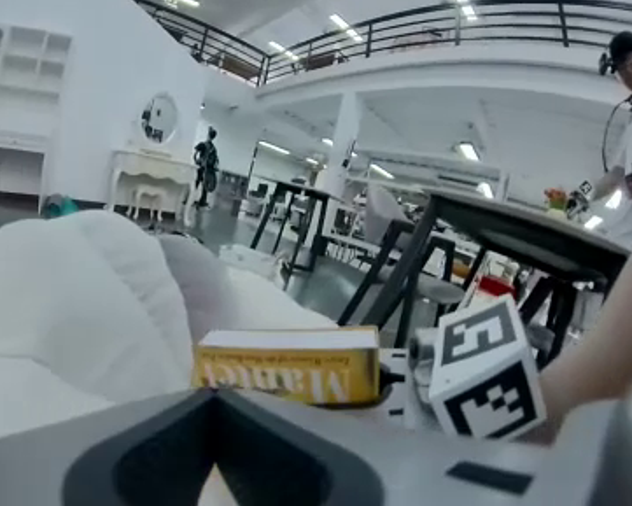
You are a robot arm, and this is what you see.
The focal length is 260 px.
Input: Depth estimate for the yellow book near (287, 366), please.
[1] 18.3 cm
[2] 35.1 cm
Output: 1
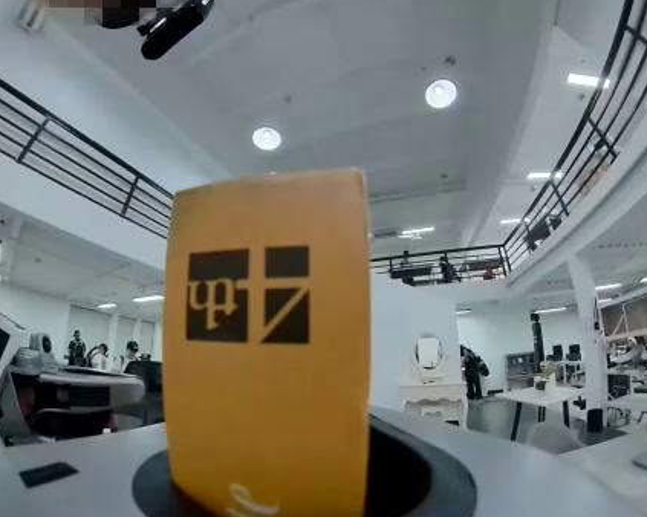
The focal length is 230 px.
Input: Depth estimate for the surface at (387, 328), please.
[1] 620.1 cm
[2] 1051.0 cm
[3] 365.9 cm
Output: 3
